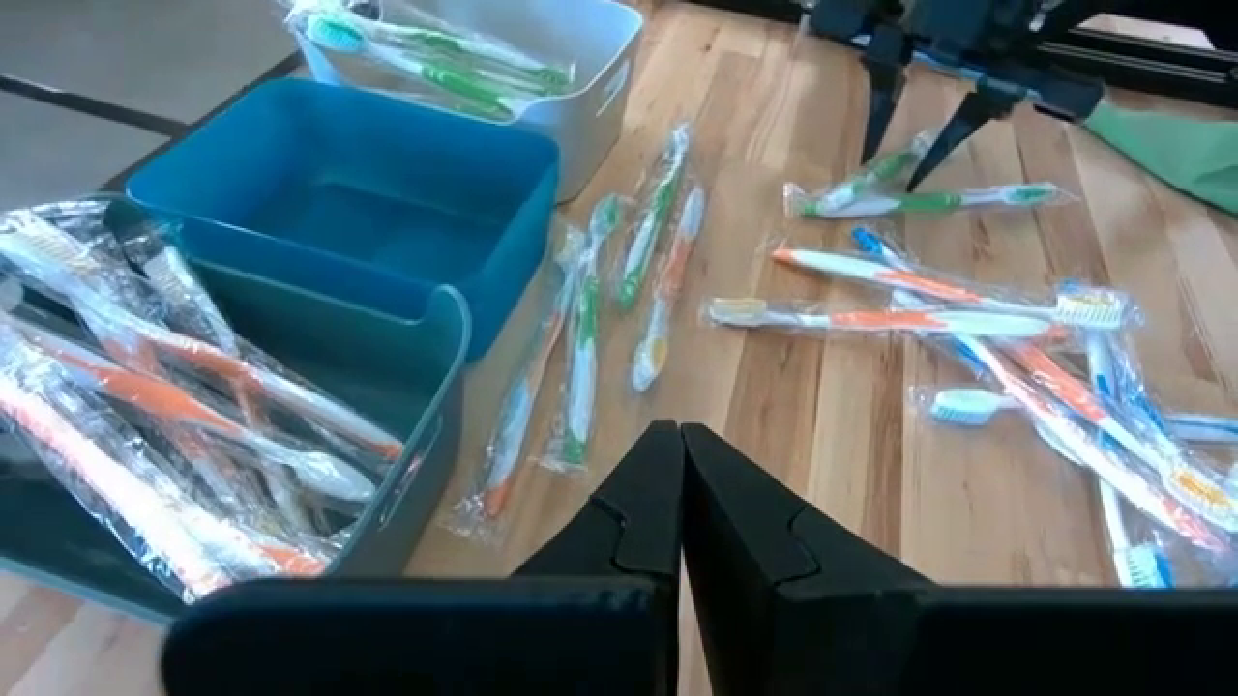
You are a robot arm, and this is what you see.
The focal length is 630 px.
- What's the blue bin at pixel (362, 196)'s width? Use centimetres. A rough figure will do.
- 19 centimetres.
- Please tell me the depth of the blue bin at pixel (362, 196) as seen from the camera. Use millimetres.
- 403 millimetres.
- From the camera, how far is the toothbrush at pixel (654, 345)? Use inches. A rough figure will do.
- 13 inches.
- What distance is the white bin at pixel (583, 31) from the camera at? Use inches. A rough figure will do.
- 18 inches.
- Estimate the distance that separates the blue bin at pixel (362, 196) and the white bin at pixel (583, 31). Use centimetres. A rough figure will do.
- 19 centimetres.
